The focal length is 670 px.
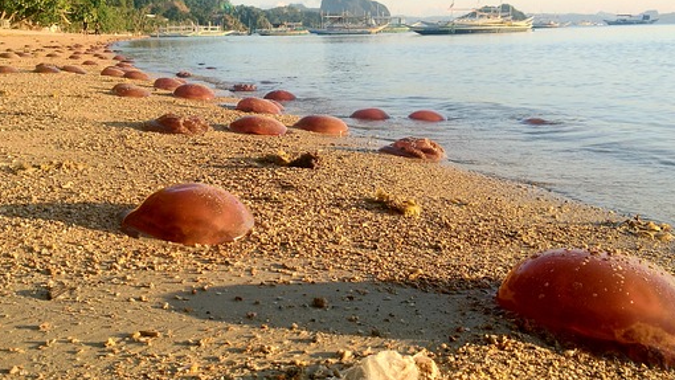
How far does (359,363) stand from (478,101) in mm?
16351

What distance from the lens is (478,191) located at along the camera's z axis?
697 cm

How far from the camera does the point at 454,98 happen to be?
18807mm

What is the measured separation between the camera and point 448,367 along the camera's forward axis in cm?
280

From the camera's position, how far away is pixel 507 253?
4789 millimetres

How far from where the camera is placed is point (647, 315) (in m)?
3.20

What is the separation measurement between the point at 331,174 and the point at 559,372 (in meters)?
4.14

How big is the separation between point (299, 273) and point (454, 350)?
117cm

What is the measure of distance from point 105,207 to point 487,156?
20.9 ft

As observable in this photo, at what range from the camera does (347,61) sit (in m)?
40.1

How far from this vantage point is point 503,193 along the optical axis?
6959mm

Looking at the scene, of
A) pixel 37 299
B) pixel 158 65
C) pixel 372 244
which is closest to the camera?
pixel 37 299

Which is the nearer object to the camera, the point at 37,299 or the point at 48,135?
the point at 37,299

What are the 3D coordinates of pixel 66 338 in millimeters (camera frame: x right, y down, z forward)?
(-1136, 622, 2796)

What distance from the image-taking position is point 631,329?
125 inches

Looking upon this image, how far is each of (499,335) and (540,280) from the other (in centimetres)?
43

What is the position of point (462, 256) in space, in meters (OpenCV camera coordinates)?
(0.85, 0.45, 4.60)

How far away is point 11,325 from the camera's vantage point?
9.42 ft

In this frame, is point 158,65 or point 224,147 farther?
point 158,65

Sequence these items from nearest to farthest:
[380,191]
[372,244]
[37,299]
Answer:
1. [37,299]
2. [372,244]
3. [380,191]

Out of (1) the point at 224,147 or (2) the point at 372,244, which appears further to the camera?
(1) the point at 224,147

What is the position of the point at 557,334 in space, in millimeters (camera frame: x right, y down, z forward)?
(1047, 685, 3227)

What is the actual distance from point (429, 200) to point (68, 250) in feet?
11.1
